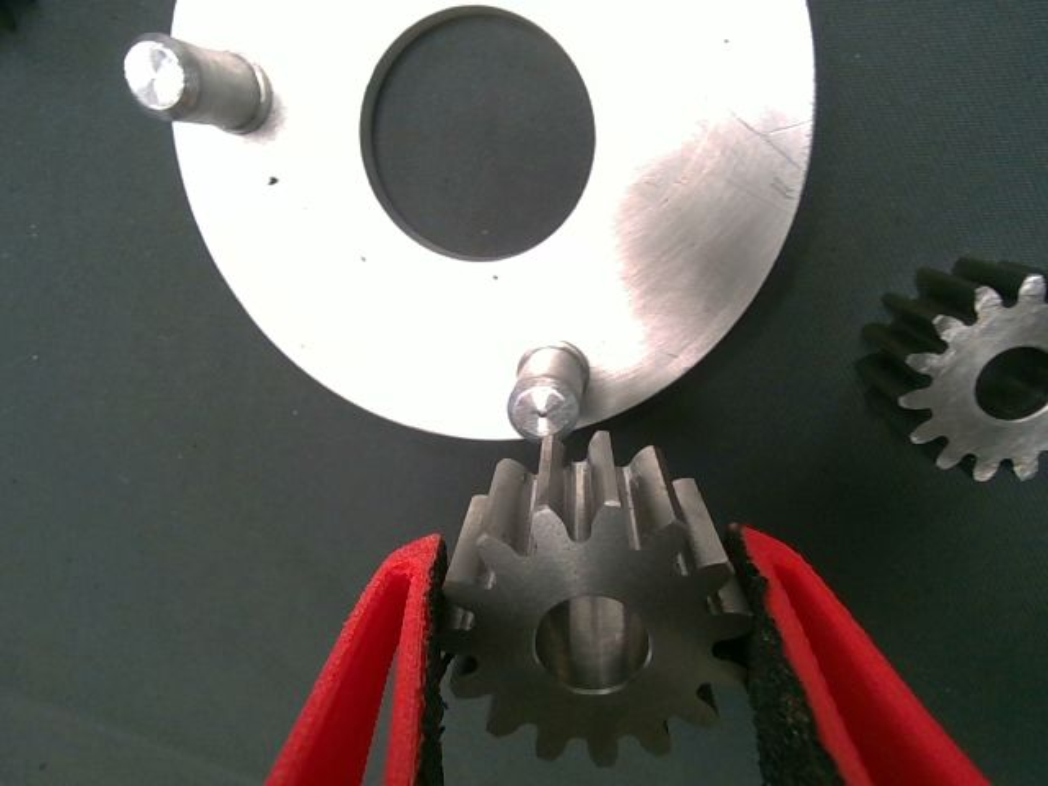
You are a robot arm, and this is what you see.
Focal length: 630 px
Q: the bare pin, width
Reply in plain English.
A: About 1.4 cm, judging by the image.
Q: Estimate the real-world distance between the bare pin and the planetary gear. Reply in plain English.
A: It comes to 4.7 cm.
Q: How far into the scene is the bare pin, counting from the camera? Reply in plain English.
A: I'd say 12.2 cm.
